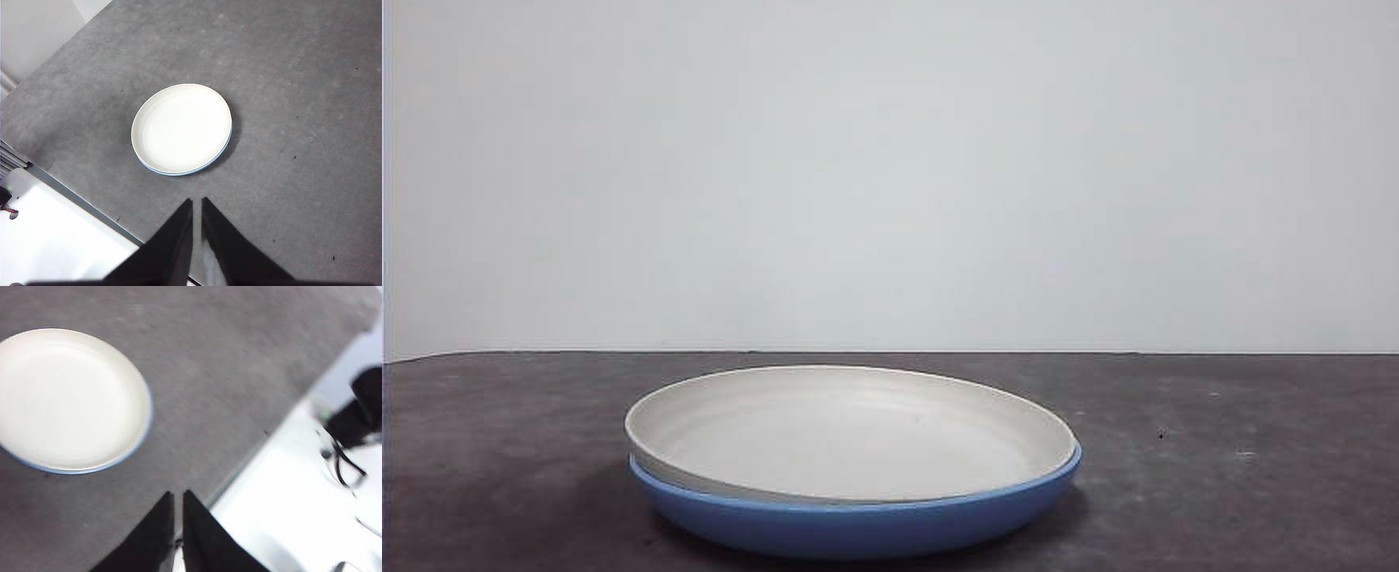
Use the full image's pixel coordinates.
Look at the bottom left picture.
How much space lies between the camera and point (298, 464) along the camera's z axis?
542mm

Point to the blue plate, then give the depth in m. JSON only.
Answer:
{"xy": [146, 428], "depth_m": 0.471}

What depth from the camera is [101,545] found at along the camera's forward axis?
0.39 metres

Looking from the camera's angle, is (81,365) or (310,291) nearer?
(81,365)

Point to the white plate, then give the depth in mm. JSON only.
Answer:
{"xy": [60, 398], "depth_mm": 455}

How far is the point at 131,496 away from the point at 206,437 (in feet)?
0.47

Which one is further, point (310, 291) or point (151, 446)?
point (310, 291)

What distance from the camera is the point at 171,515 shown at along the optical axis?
0.11 m

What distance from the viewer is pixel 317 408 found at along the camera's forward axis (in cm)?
61.6

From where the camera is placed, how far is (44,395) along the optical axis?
17.67 inches

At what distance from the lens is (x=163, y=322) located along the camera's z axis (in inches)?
23.37

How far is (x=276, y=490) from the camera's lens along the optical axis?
0.51 meters

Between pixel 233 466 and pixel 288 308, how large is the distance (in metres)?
0.41

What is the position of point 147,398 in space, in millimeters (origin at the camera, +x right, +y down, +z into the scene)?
(-60, -44, 491)

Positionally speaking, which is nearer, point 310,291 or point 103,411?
point 103,411

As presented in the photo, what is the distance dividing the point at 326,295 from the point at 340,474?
46.4 centimetres

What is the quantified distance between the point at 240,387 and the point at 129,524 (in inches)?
11.36

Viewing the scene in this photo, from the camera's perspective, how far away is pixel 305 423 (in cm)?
58.9

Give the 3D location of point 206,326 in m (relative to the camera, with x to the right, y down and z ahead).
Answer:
(0.029, -0.184, 0.627)
